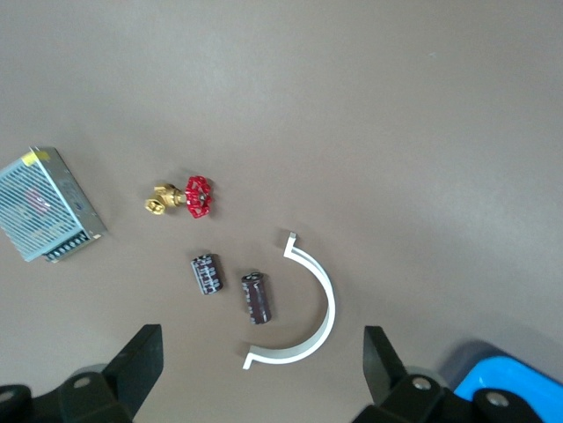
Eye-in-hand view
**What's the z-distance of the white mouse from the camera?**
This image doesn't seem to have a white mouse in it.

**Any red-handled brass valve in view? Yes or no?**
yes

